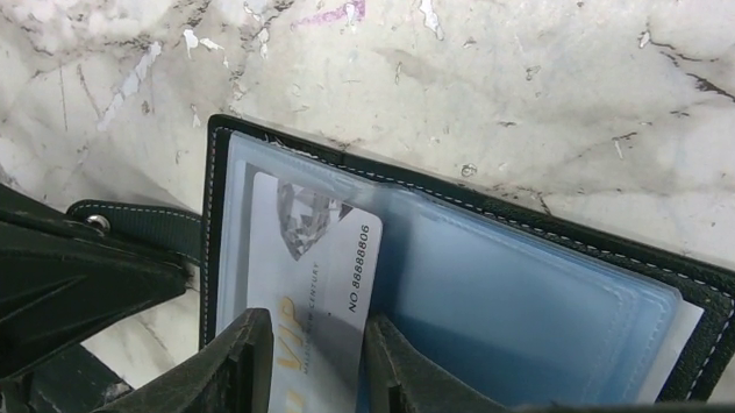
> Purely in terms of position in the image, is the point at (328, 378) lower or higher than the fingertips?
lower
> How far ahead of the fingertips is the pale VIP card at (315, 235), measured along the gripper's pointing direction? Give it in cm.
1.8 centimetres
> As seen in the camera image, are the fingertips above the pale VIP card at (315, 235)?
no
